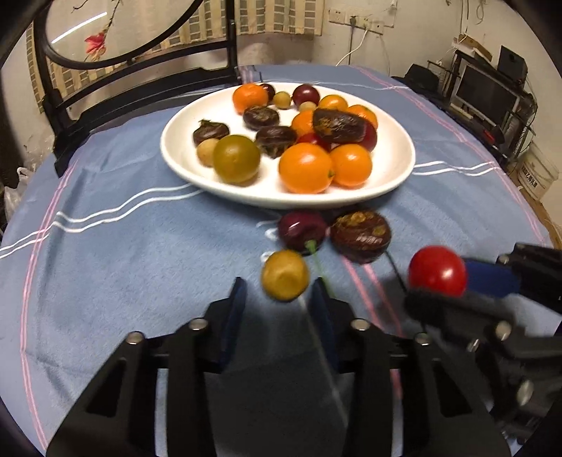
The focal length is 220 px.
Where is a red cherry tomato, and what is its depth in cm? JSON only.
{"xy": [438, 270], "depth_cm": 7.4}
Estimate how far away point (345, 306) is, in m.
0.090
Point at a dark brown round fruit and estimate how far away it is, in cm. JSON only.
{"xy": [361, 234], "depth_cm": 12.4}
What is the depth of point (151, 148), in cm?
22.0
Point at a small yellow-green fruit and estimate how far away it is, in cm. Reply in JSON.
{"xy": [285, 275], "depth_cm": 10.9}
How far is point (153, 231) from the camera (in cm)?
14.6
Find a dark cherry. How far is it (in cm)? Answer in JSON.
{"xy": [302, 229], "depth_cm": 12.4}
